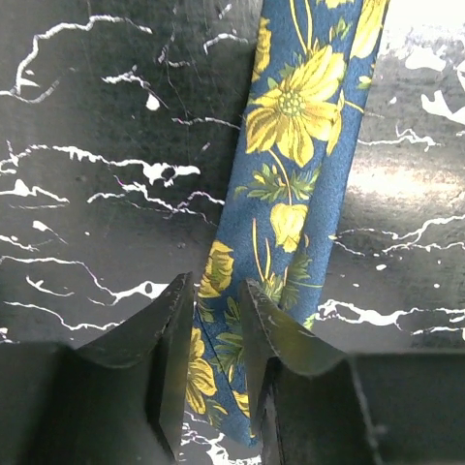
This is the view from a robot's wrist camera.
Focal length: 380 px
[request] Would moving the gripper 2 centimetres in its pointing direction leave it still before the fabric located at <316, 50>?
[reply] yep
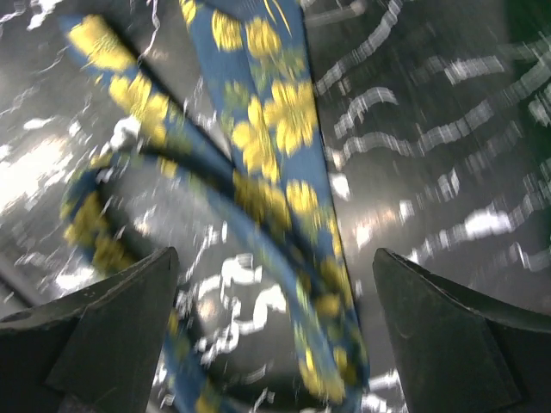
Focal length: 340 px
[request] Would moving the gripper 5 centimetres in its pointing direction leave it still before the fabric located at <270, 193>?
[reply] yep
